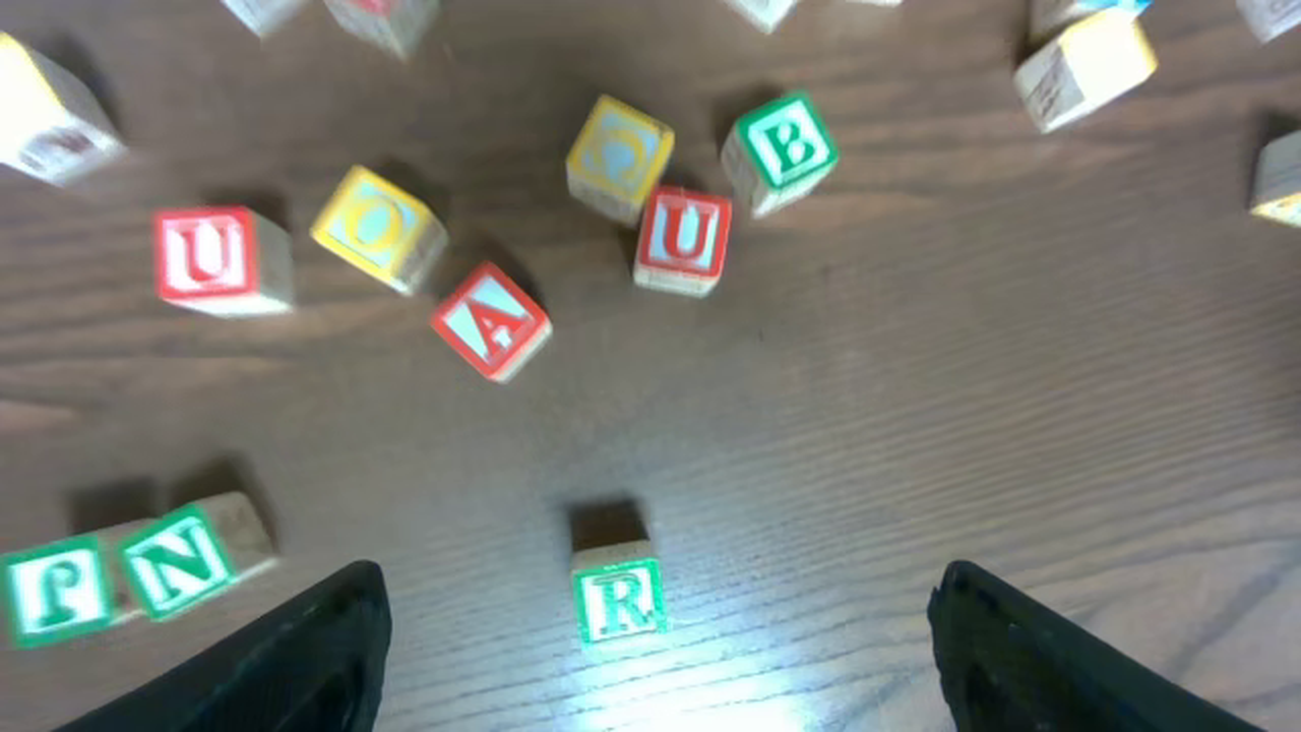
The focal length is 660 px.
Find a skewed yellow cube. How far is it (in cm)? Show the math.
Pixel: (377, 226)
Edge pixels: (359, 266), (406, 193)
Size in pixels = √((406 − 359)² + (266 − 193)²) = 87 px
Actual size ≈ 3.0 cm
Distance = focal length × actual size / size in pixels = 660 × 3.0 / 87 = 22.8 cm
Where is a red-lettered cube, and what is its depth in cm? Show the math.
Pixel: (490, 318)
Edge pixels: (457, 288), (527, 359)
Size in pixels = √((527 − 457)² + (359 − 288)²) = 100 px
Actual size ≈ 3.4 cm
Distance = focal length × actual size / size in pixels = 660 × 3.4 / 100 = 22.4 cm
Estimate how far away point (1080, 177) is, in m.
0.284
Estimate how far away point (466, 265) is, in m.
0.256
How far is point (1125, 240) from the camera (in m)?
0.284
